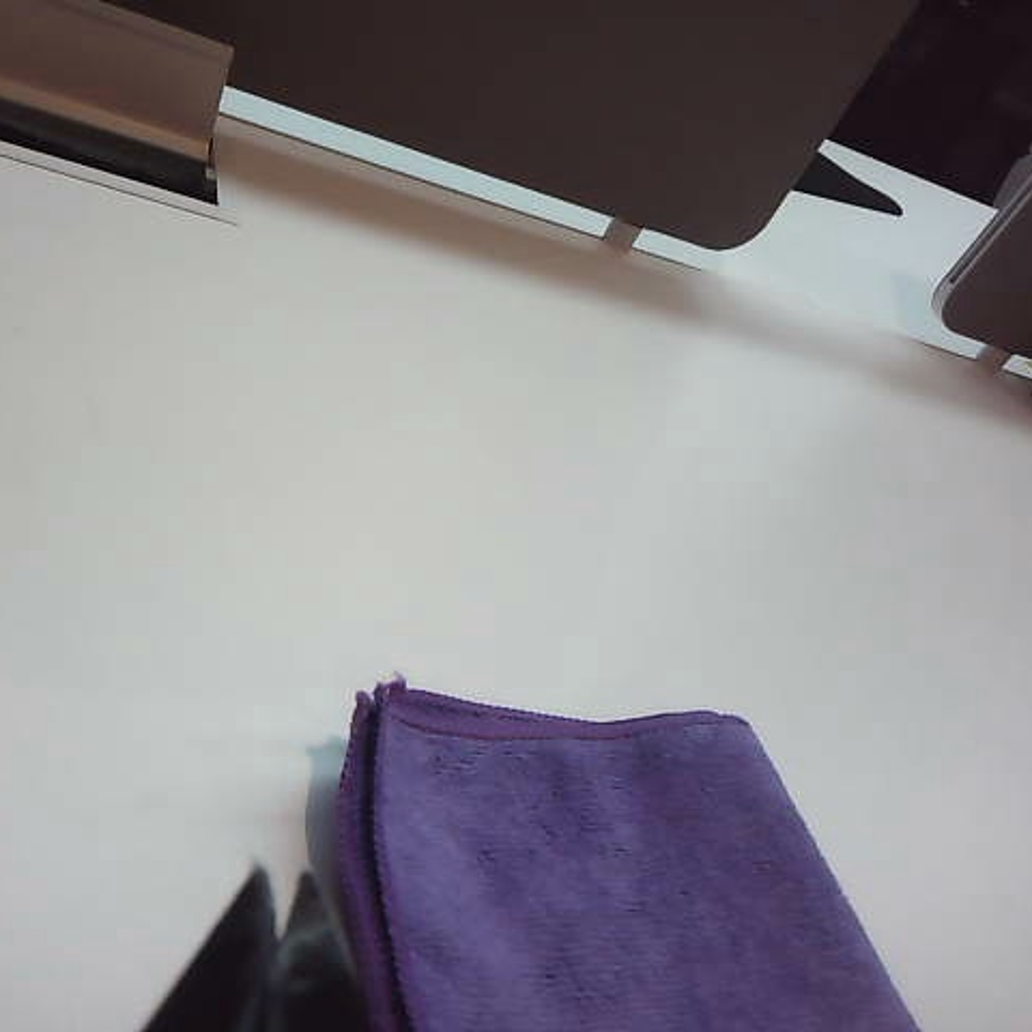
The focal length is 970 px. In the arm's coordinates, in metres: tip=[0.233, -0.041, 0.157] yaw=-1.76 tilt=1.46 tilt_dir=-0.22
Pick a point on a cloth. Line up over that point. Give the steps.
Cloth: at (615, 882)
Going straight down, the gripper lands: below the picture
Gap right in the picture ≈ 0.120 m
Gap up in the picture ≈ 0.111 m
Picture right, in the arm's axes = (cos(yaw), sin(yaw)) = (cos(-1.76), sin(-1.76)) = (-0.188, -0.982)
Picture up, in the arm's axes = (-sin(yaw), cos(yaw)) = (0.982, -0.188)
Move = gap right × picture right + gap up × picture up = 0.120 × (-0.188, -0.982) + 0.111 × (0.982, -0.188) = (0.086, -0.139) m
New position = tip + move = (0.233, -0.041) + (0.086, -0.139) = (0.319, -0.180) m
Length of the move = √(0.086² + (-0.139)²) = 0.163 m
Already lined up (within 0.02 m)? 0.163 ≥ 0.02, so no
